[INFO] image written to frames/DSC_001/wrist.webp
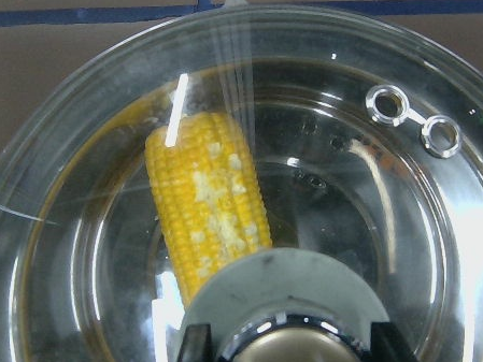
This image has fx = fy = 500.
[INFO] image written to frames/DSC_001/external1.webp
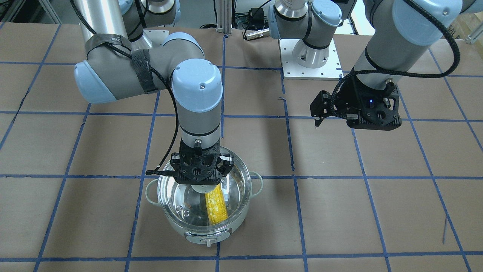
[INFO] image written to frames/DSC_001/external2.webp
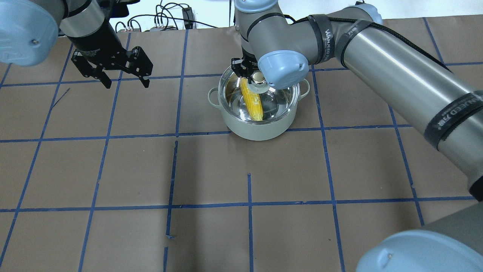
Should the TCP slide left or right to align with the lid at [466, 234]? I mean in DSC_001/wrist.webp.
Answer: The answer is right.
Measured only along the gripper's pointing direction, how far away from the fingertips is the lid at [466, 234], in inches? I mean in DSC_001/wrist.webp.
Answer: 3.2 inches or so.
